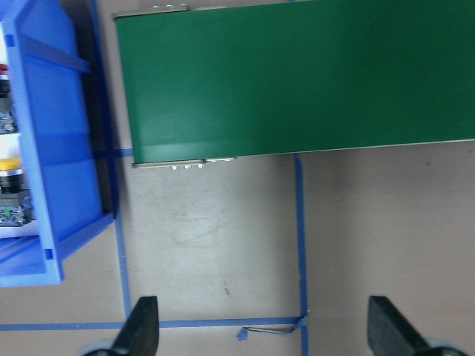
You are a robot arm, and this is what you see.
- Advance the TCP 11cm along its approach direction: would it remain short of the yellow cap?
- Yes.
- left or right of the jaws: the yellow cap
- Left.
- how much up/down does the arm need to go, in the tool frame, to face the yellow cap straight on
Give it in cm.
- 4.9cm up.
